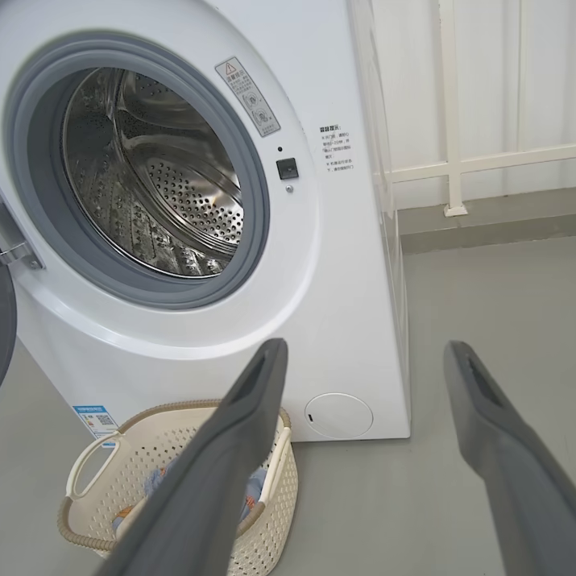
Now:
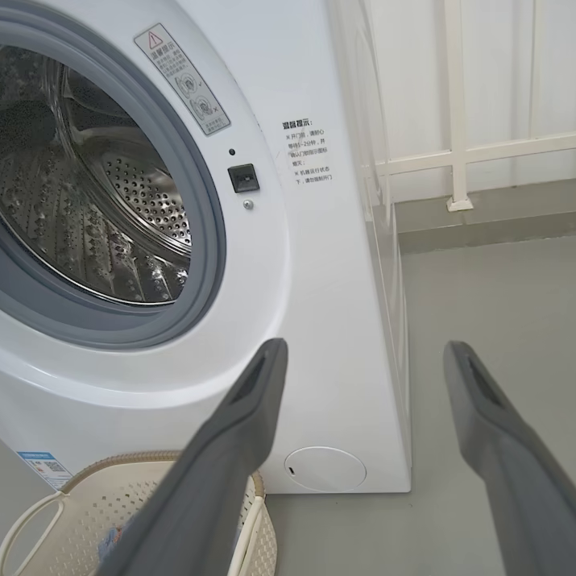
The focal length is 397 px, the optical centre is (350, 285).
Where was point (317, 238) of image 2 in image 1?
[340, 213]
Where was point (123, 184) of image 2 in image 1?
[163, 184]
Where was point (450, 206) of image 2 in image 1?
[447, 212]
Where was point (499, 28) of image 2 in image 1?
[491, 54]
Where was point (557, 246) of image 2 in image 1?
[544, 246]
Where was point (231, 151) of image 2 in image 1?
[279, 148]
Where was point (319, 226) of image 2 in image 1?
[342, 204]
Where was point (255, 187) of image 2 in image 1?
[295, 175]
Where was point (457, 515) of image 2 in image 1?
[449, 457]
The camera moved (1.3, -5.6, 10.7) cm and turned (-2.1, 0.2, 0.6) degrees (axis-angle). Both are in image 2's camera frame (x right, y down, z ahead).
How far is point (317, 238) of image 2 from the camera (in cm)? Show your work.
Same point in image 1: (340, 213)
Lens distortion: small
Corrected for the turn = (340, 213) rotated by (2.1, -0.2, -0.6) degrees = (338, 198)
Parallax in y = 198 − 238 = -40 px
Pixels from centre = 198 − 285 = -87 px
Depth = (focal length × move down − pixels from centre × move ahead) / parallax = (397 × (-5.6) − (-87) × 10.7) / (-40) = (-2223.2 − (-930.9)) / (-40) = -1292.3 / (-40) = 32.3 cm
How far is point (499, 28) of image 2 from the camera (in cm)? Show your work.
Same point in image 1: (491, 54)
Lens distortion: small
Corrected for the turn = (491, 54) rotated by (2.1, -0.2, -0.6) degrees = (490, 33)
Parallax in x = 490 − 499 = -9 px, too small to triangulate
Depth by eye ≈ 93.0 cm
